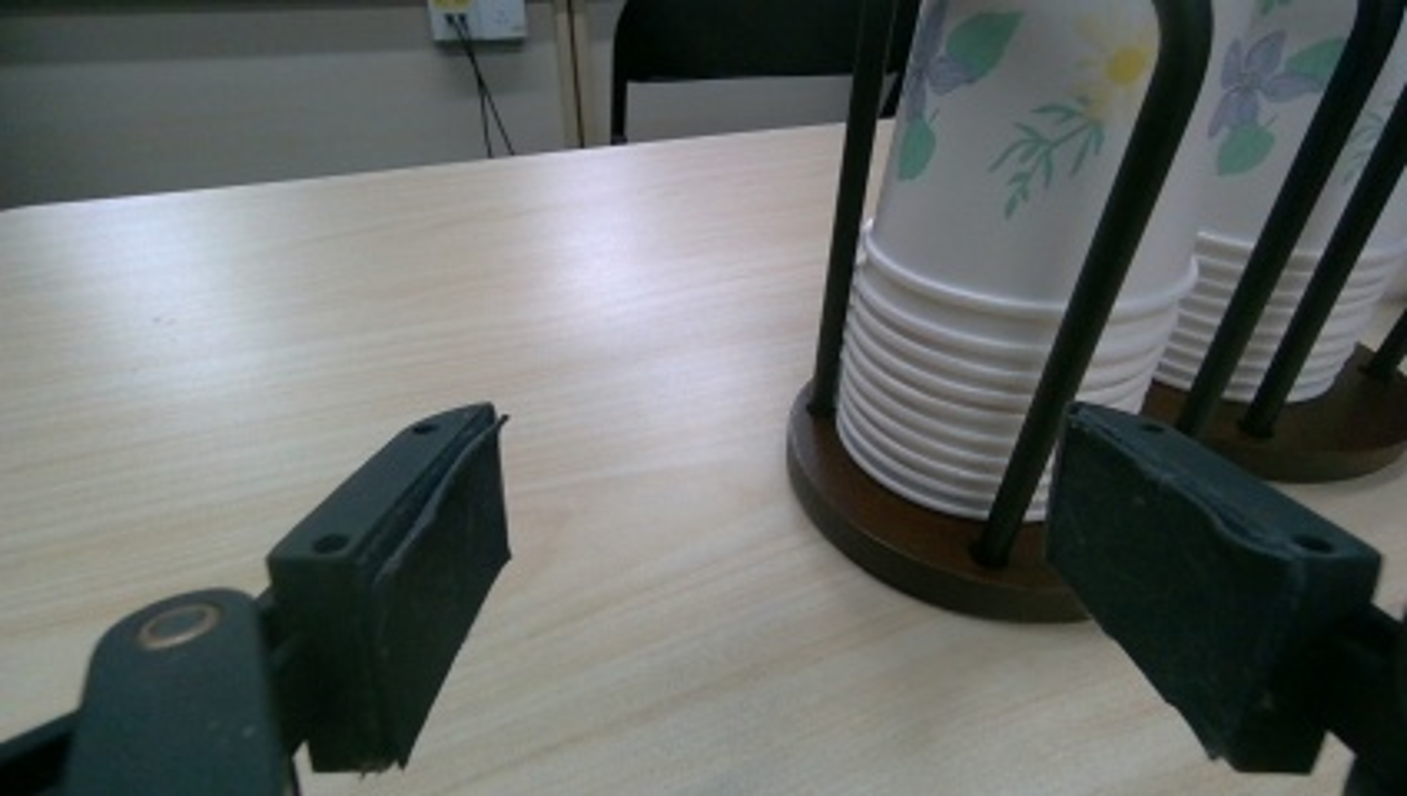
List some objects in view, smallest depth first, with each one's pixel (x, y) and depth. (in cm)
white floral paper cup: [1013, 131], 13.0 cm
brown wooden cup holder: [927, 555], 16.0 cm
white floral paper cup: [1272, 81], 17.7 cm
brown wooden cup holder: [1355, 429], 20.2 cm

